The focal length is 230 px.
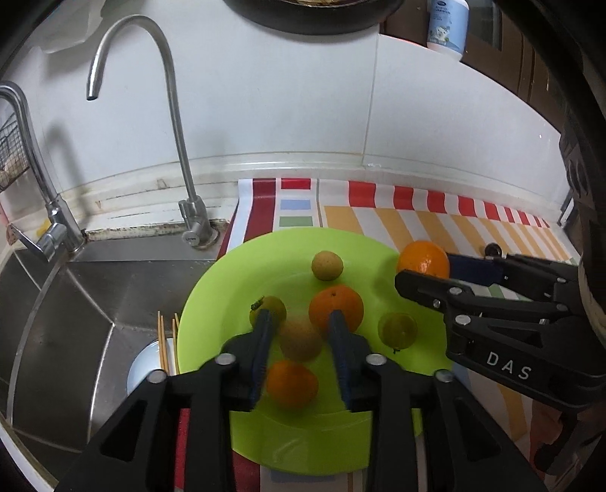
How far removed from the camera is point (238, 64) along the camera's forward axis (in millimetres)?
206

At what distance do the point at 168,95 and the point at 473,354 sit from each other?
0.278 m

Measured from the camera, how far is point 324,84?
23.3cm

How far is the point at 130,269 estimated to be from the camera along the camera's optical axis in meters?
0.248

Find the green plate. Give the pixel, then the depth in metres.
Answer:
[212,302], 0.182 metres

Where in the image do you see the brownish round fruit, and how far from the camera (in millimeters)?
[300, 340], 157 millimeters

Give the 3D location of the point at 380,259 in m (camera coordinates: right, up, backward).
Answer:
(0.079, -0.002, -0.220)

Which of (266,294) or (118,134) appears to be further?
(118,134)

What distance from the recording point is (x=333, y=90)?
0.239 meters

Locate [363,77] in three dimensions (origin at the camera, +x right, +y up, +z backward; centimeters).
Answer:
(8.0, 23.0, -22.3)

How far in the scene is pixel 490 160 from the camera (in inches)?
11.61

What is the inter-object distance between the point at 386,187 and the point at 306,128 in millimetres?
144

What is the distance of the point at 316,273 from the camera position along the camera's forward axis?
0.207 m

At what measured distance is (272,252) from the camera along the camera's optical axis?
0.226 metres

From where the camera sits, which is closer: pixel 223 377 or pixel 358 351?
pixel 223 377

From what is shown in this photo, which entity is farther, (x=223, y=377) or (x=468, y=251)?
(x=468, y=251)

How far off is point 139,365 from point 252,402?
0.593 feet

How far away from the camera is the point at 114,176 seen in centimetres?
28.9

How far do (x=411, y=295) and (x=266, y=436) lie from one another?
0.128 metres
